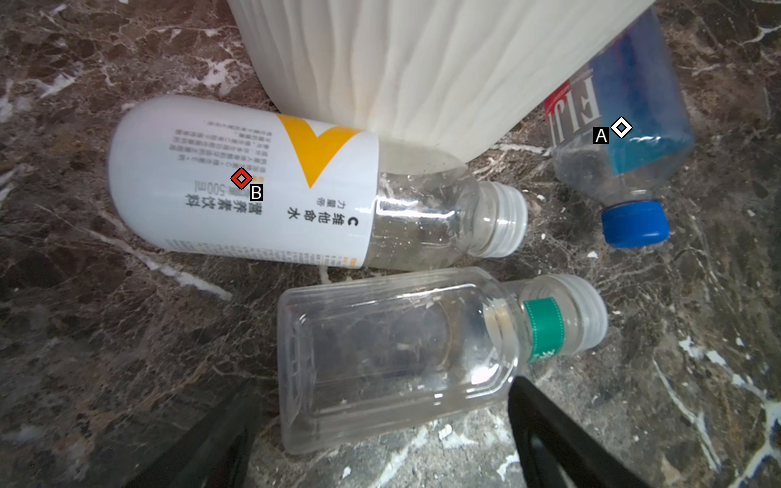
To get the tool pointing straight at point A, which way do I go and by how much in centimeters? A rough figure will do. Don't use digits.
right: fifteen centimetres, up: seven centimetres
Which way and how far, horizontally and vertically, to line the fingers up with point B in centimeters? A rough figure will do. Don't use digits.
left: five centimetres, up: six centimetres
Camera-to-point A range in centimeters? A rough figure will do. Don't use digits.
sixteen centimetres
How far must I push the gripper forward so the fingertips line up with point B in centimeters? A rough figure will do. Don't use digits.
four centimetres
